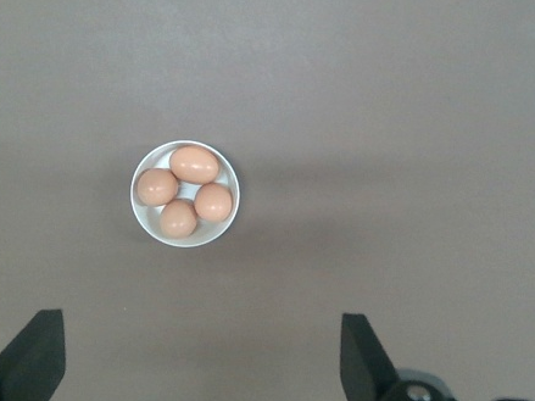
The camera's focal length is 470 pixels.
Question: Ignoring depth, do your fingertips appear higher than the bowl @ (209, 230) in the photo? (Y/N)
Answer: N.

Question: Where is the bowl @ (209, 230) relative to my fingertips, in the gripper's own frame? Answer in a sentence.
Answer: Move the gripper 19 mm left, 71 mm down and 366 mm forward.

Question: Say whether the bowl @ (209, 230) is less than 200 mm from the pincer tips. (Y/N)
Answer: N

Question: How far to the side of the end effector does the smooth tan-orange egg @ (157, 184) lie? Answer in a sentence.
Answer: That's 73 mm left.

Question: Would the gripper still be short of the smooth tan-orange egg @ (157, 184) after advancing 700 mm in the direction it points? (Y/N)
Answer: N

